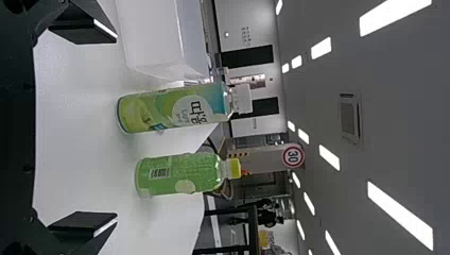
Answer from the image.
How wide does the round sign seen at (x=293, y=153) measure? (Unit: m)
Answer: 0.448 metres wide.
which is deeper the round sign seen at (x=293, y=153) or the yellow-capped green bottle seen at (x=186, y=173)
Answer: the round sign
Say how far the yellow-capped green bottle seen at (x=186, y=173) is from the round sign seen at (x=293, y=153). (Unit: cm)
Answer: Roughly 469.4 centimetres.
